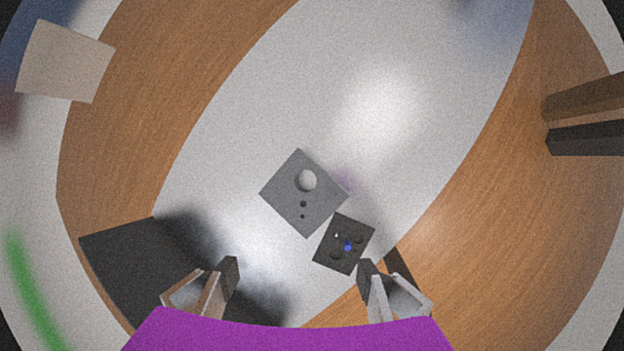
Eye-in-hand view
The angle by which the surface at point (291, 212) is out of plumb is 90°.
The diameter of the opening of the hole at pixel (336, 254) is 4 cm.
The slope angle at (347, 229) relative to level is 0°.
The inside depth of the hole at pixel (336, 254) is 1 cm.
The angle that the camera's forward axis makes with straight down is 9°.
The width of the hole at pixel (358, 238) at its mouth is 3 cm.
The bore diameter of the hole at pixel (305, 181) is 5 cm.
